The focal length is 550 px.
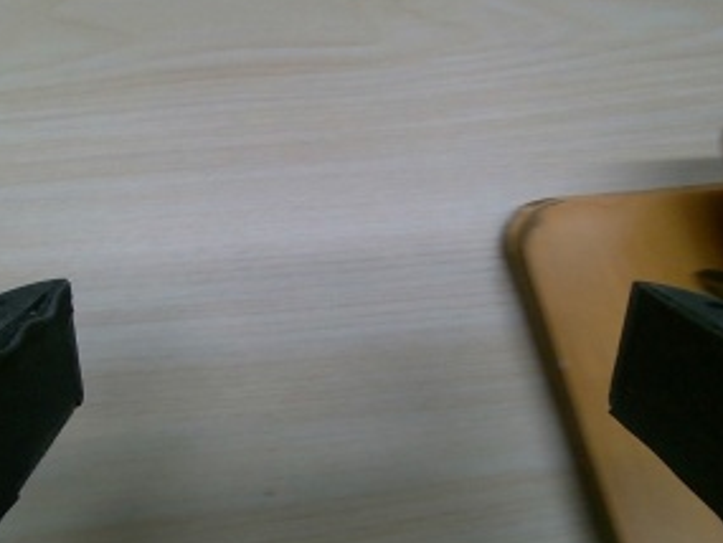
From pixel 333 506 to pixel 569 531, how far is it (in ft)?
0.159

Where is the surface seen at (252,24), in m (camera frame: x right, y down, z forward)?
(-0.033, -0.075, 0.164)

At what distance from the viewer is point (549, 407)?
0.418ft

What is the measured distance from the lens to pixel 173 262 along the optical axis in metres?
0.127

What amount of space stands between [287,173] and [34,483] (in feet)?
0.300

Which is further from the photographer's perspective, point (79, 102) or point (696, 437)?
point (79, 102)

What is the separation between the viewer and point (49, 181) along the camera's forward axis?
0.428 feet

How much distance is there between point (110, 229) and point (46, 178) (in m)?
0.023

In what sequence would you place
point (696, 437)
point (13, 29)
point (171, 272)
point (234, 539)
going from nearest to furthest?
1. point (696, 437)
2. point (234, 539)
3. point (171, 272)
4. point (13, 29)

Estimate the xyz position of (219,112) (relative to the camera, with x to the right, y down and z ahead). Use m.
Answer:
(-0.039, -0.044, 0.148)

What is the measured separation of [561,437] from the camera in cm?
12.5

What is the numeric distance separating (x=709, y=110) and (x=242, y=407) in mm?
162

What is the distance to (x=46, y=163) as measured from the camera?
0.132 m

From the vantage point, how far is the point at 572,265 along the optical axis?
0.440 ft

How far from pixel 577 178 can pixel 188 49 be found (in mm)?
116

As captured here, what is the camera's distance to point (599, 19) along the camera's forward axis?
189mm

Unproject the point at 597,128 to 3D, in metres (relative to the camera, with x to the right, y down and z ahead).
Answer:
(0.067, -0.041, 0.167)

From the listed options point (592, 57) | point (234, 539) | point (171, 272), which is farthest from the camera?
point (592, 57)

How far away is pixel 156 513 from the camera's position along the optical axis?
104 mm

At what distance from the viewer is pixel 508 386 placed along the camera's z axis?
0.421 ft

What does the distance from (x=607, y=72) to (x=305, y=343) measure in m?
0.129

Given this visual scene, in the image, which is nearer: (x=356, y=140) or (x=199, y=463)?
(x=199, y=463)

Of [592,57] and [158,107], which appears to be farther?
[592,57]
